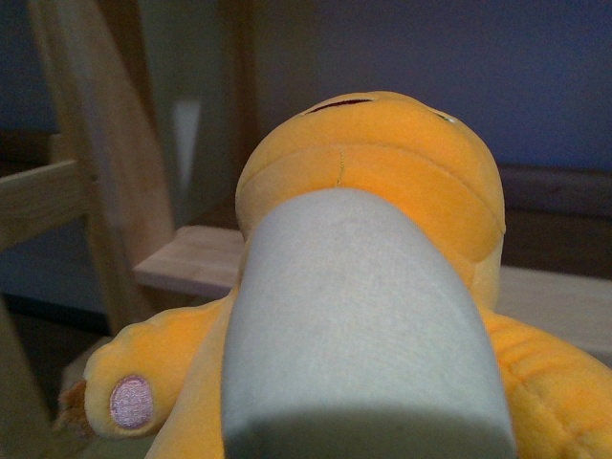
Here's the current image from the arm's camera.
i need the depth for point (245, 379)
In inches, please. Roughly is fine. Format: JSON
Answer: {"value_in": 3}
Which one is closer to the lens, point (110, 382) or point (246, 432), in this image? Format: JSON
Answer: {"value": "point (246, 432)"}
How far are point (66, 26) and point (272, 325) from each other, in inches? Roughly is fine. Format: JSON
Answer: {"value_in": 13}
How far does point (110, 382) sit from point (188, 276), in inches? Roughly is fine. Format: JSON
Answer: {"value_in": 10}
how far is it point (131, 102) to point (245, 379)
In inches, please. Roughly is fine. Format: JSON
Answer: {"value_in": 13}
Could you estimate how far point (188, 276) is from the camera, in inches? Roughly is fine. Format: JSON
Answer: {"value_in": 14}
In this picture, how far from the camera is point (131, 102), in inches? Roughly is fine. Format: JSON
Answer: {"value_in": 13}
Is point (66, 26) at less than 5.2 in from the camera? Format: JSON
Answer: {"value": false}
